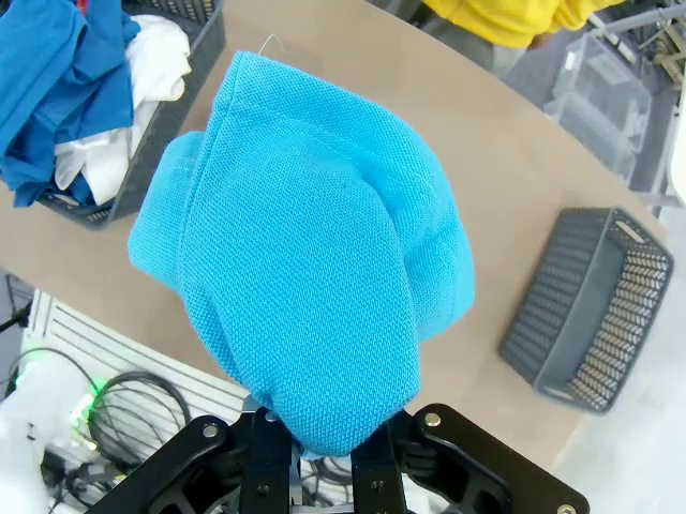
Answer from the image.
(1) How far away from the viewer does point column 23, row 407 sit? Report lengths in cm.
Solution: 46.1 centimetres.
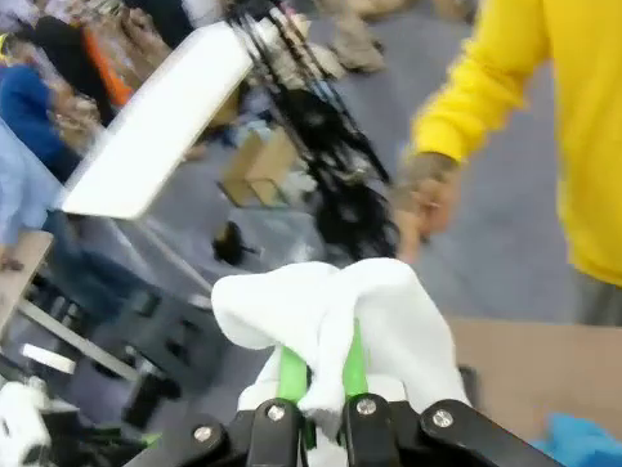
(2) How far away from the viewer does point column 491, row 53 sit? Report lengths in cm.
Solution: 63.1 centimetres.
